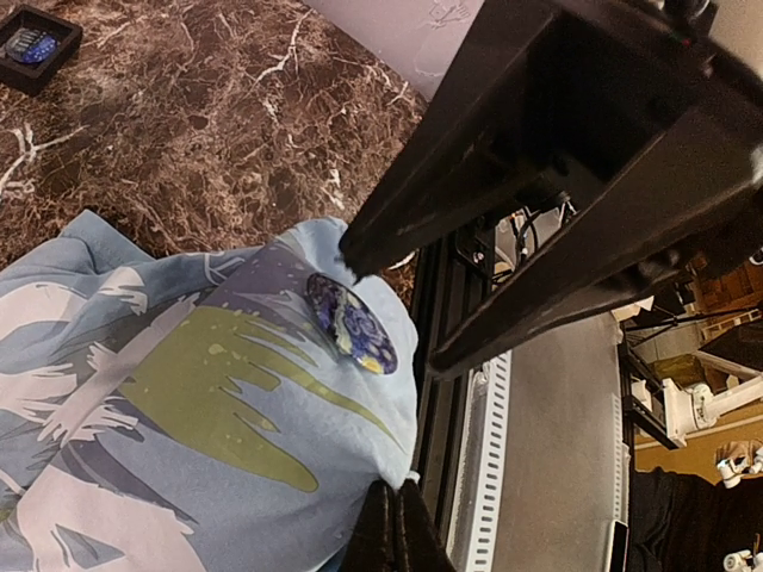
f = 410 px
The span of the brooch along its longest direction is 4.5 centimeters.
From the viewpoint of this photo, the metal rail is 37.0 centimeters away.
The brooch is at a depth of 13.2 centimeters.
